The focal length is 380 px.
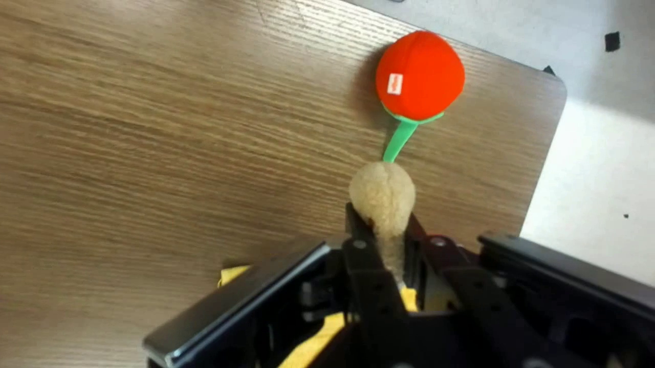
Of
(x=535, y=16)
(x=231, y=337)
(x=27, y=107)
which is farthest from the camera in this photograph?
(x=535, y=16)

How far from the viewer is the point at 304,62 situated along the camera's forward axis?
9.23 inches

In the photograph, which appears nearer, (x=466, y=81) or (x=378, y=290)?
(x=378, y=290)

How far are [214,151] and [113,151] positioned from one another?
0.058 metres

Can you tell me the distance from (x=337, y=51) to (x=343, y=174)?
0.079m

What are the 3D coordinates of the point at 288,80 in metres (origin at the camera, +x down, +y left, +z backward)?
(-0.065, 0.024, -0.235)

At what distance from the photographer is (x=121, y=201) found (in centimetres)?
23.1

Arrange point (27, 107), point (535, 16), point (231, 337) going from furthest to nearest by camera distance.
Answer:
point (535, 16) → point (27, 107) → point (231, 337)

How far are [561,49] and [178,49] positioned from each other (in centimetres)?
116.0

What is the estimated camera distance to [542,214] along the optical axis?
1168 mm

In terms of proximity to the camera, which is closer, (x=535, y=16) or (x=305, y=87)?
(x=305, y=87)

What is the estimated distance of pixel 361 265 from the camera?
113mm

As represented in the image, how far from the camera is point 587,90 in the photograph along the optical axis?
3.607ft

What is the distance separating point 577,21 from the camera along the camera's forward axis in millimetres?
1046

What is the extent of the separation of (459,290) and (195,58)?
0.196 m

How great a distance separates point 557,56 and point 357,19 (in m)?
1.069

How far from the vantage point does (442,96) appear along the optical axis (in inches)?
8.73

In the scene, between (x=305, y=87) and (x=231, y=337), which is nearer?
(x=231, y=337)

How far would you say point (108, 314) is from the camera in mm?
246

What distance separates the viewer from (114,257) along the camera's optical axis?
9.38 inches

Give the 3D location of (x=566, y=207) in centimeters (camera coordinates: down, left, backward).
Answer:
(7.2, -75.3, -117.9)

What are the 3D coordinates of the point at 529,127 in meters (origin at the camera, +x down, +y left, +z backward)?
(-0.042, -0.150, -0.277)

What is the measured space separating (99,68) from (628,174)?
4.814 ft
